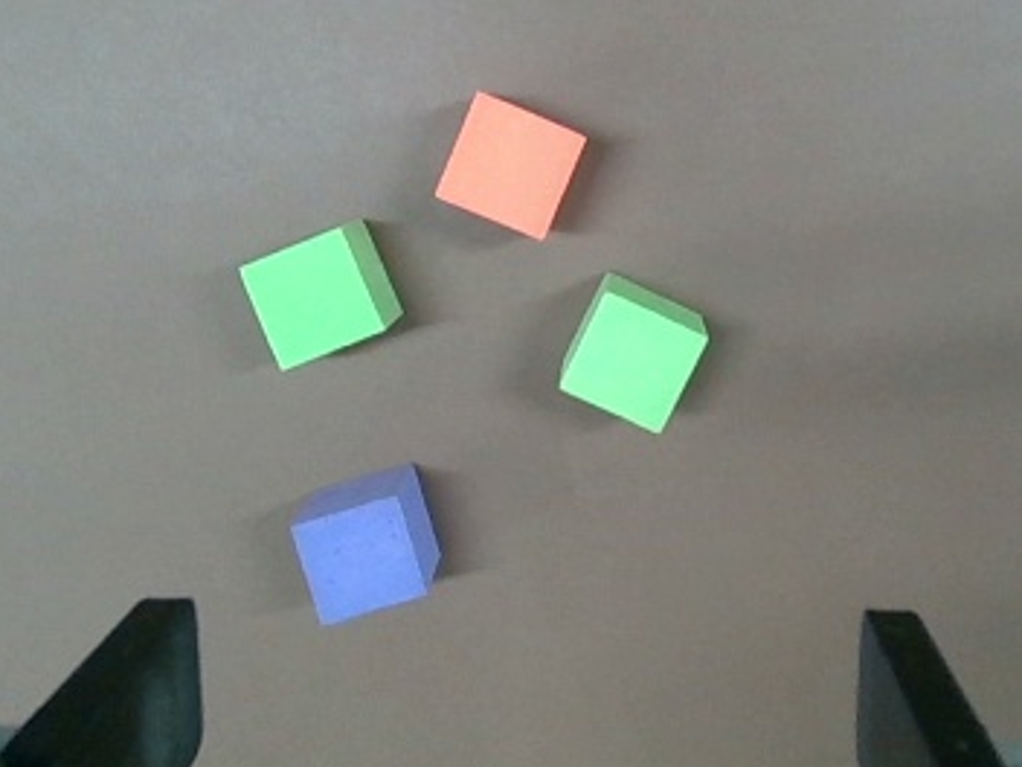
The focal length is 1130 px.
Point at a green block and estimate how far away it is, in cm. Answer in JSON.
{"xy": [634, 352], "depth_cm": 59.1}
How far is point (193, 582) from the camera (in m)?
0.665
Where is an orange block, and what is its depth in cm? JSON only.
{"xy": [512, 164], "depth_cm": 58.7}
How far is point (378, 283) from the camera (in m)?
0.619
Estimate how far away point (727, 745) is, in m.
0.681
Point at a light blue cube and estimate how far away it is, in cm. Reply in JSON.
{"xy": [364, 533], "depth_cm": 60.6}
